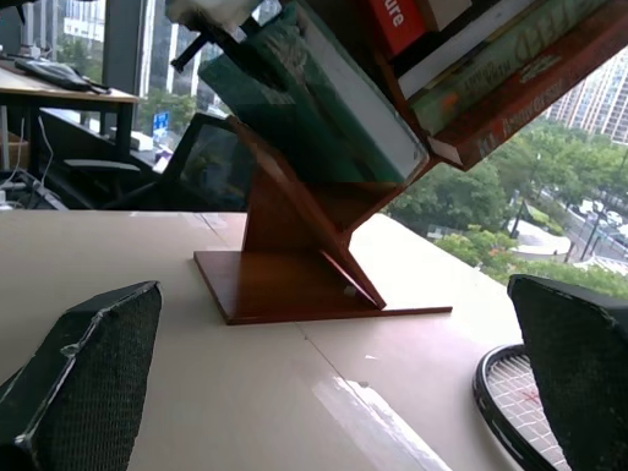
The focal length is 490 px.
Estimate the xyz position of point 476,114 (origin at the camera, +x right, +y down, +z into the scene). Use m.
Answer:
(0.136, -0.102, 0.411)

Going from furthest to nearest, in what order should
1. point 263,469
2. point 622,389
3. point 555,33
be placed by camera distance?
1. point 555,33
2. point 263,469
3. point 622,389

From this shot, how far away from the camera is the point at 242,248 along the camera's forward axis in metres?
0.596

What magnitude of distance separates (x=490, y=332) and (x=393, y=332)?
0.114 m

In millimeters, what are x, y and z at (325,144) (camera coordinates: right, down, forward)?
(10, -84, 449)

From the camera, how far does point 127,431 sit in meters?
0.081

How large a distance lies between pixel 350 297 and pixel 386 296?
5.2 cm

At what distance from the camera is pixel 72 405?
63mm

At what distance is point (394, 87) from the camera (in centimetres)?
40.4

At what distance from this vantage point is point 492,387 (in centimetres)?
42.7

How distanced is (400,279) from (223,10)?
407 millimetres

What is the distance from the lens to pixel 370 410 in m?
0.377

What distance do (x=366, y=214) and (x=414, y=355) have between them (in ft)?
0.469

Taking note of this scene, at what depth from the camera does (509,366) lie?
46.9 cm

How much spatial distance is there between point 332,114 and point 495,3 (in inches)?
6.50

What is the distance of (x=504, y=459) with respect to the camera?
353 mm

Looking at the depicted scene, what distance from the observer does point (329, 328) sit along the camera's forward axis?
1.579 ft

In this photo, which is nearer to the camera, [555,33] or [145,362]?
[145,362]

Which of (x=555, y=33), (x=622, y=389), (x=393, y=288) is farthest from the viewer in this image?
(x=393, y=288)

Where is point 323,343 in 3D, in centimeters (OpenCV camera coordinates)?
(0.9, 10.1, 45.3)

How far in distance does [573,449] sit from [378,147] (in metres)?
0.339

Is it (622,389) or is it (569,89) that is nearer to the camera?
(622,389)

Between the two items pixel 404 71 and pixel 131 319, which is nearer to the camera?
pixel 131 319
